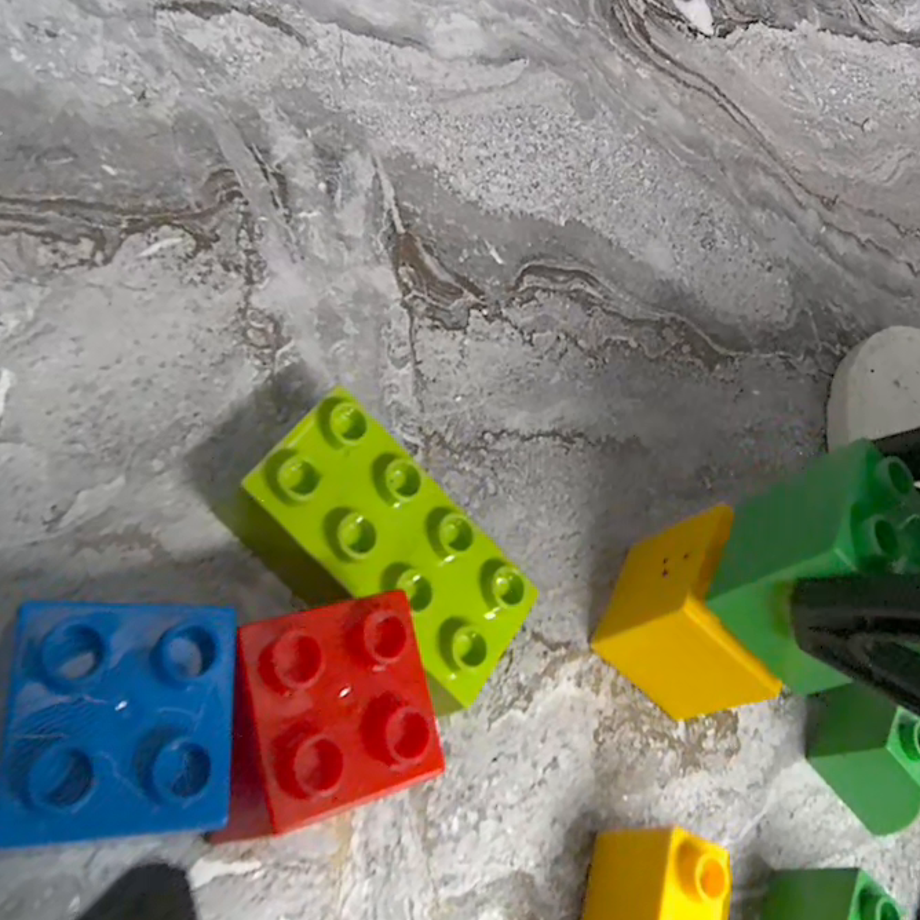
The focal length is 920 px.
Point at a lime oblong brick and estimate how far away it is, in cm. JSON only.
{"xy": [343, 489], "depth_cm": 19.4}
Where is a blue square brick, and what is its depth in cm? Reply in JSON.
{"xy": [123, 678], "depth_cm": 13.9}
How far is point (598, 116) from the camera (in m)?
0.319
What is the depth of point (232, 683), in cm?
14.9
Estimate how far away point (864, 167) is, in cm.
41.3
